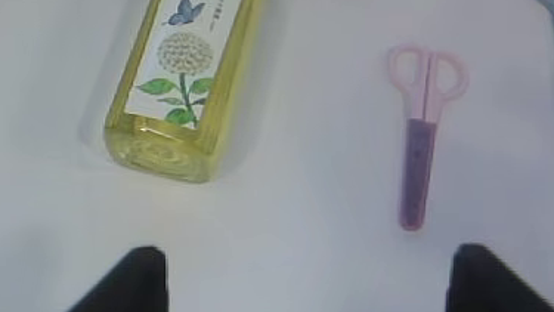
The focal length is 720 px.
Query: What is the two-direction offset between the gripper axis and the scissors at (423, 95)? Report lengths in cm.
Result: right: 7.8 and down: 8.9
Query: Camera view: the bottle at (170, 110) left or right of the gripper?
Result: left
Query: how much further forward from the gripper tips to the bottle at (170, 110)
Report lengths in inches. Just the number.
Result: 9.4
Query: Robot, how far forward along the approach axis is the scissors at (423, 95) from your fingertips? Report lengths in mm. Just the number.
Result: 335
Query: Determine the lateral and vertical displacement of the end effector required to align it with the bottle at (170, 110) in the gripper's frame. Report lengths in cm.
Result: left: 6.6 and down: 6.2
